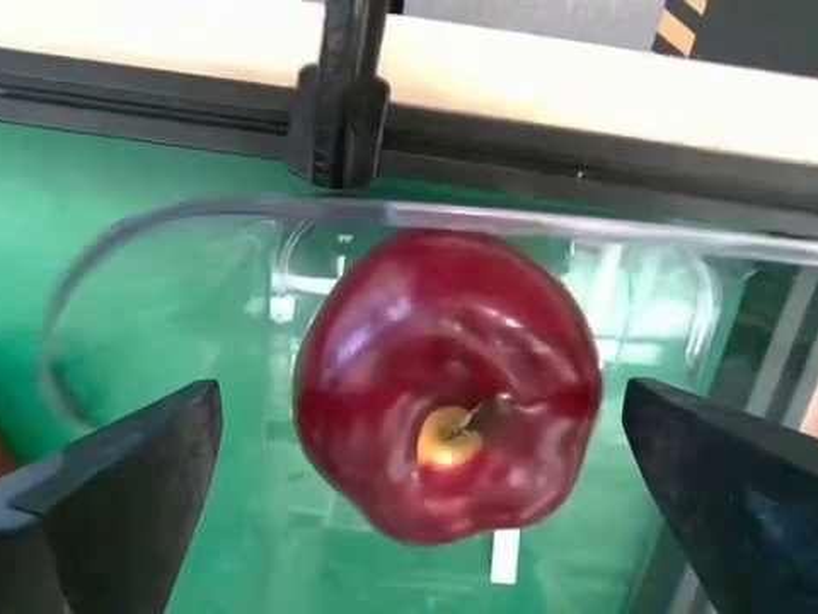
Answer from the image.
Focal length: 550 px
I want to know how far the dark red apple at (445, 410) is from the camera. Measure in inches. About 4.4 inches.
